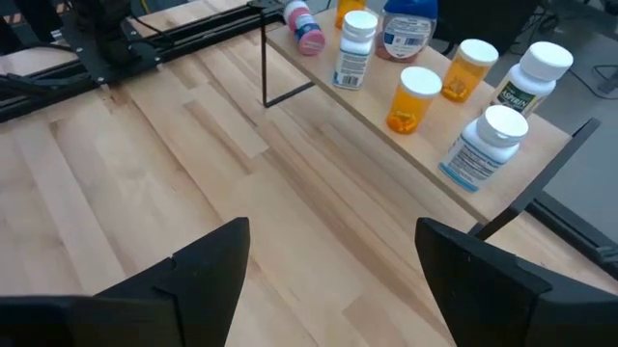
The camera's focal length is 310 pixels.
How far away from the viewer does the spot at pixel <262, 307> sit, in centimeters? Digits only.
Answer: 38.9
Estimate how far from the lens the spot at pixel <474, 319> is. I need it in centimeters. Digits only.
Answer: 7.6
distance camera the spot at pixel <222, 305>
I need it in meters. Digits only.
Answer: 0.081
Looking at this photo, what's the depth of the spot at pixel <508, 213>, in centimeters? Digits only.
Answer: 29.1
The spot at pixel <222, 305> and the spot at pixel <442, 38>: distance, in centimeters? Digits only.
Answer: 246.8
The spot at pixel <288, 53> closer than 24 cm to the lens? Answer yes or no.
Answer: no
